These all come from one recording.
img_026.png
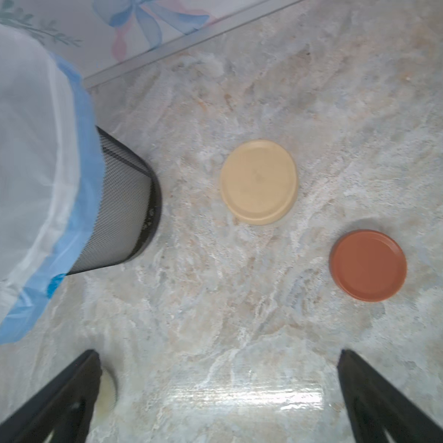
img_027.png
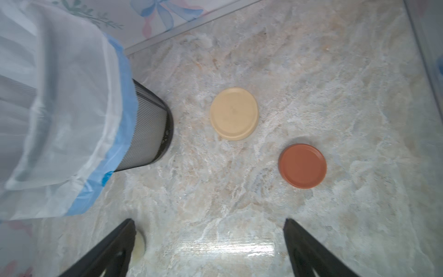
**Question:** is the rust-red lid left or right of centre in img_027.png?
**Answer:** right

